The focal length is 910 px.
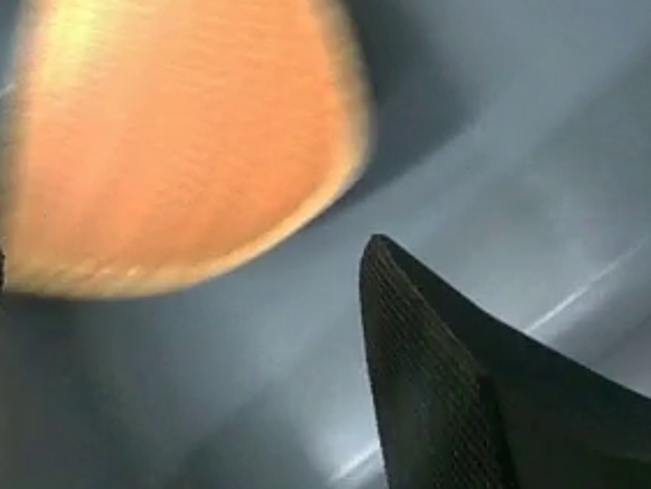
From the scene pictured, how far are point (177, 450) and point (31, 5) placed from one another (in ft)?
0.810

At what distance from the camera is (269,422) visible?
42.6cm

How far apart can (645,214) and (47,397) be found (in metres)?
0.278

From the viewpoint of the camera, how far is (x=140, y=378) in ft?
1.513

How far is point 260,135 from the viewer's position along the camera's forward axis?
0.346m

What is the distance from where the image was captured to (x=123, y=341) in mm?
465

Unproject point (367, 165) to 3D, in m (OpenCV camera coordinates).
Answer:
(0.017, -0.034, 0.395)

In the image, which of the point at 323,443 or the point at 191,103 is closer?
the point at 191,103

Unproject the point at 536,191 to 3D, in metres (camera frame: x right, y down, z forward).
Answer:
(0.080, -0.021, 0.361)

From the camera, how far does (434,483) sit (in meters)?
0.108

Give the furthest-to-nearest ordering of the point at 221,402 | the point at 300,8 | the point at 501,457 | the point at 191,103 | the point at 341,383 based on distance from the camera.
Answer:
the point at 221,402 → the point at 341,383 → the point at 191,103 → the point at 300,8 → the point at 501,457

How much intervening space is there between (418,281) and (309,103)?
0.712 ft

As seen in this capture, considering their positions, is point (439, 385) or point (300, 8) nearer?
point (439, 385)

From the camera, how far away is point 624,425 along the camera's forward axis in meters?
0.080

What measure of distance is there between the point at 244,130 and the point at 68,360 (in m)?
0.177

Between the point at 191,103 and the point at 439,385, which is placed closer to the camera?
the point at 439,385

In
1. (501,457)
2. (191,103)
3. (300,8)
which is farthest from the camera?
(191,103)

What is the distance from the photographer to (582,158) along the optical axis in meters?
0.352

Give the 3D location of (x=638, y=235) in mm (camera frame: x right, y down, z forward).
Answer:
(111, -4, 344)

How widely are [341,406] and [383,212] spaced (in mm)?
86

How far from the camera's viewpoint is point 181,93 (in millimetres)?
369

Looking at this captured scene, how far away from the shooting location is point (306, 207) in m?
0.336

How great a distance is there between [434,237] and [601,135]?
0.077 m
